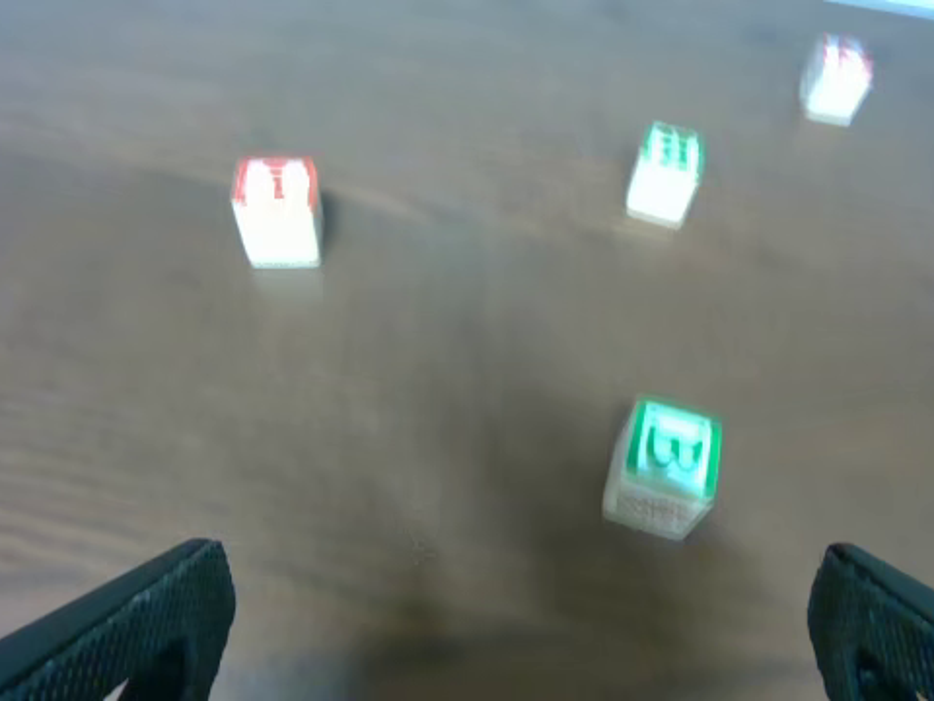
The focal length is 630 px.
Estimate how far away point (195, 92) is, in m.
0.34
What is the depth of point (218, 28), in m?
0.38
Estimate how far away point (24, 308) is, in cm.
24.4
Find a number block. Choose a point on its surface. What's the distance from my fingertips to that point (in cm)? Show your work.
Where the fingertips would meet: at (510, 575), depth: about 9.5 cm
Number block: at (664, 182), depth: about 30.5 cm
Ahead = object depth - fingertip depth = 30.5 - 9.5 = 21.0 cm
Right of the fingertips: about 7.2 cm
Down from the fingertips: about -11.5 cm
Straight-line distance = sqrt(ahead^2 + right^2 + down^2) = sqrt(21.0^2 + 7.2^2 + (-11.5)^2) = 25.0 cm
